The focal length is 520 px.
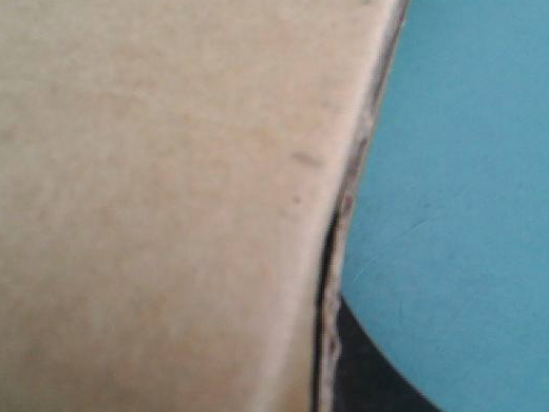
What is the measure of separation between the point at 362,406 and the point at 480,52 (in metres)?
0.258

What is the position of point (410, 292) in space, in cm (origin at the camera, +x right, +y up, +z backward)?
(6.6, -4.2, -25.4)

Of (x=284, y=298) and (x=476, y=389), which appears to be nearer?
(x=284, y=298)

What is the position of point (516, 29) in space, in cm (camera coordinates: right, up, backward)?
(13.5, 9.8, -28.4)

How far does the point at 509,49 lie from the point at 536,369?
0.166m

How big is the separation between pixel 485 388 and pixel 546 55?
17.7 cm

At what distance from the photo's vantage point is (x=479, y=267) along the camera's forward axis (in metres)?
0.254

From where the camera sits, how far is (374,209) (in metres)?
0.266

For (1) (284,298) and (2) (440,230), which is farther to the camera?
(2) (440,230)

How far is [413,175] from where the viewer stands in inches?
10.57

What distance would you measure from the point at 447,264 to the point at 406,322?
35 mm

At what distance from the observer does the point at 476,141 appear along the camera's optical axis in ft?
0.885

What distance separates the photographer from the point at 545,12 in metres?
0.285

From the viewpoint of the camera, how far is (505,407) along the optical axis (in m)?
0.239

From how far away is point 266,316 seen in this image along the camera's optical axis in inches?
3.59

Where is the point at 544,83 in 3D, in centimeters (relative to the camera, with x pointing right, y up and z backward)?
(14.5, 6.5, -27.4)

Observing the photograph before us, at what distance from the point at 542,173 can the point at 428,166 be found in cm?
5.7

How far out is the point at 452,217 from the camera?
0.262 meters

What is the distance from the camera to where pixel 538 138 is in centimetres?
26.8

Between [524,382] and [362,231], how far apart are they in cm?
10.0
